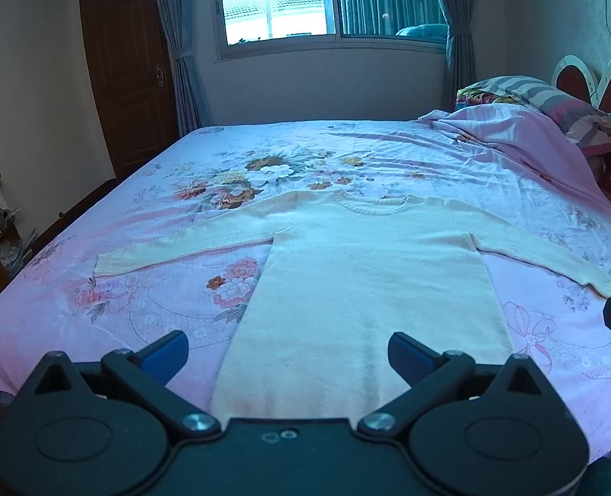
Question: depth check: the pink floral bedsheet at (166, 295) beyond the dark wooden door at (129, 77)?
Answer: no

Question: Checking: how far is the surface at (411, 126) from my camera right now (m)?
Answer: 1.24 m

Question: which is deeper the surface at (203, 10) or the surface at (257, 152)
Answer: the surface at (203, 10)

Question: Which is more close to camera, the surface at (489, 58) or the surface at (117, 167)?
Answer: the surface at (489, 58)

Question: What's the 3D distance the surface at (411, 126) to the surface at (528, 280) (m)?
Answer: 1.02 m

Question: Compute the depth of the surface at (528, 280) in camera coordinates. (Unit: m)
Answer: 0.43 m

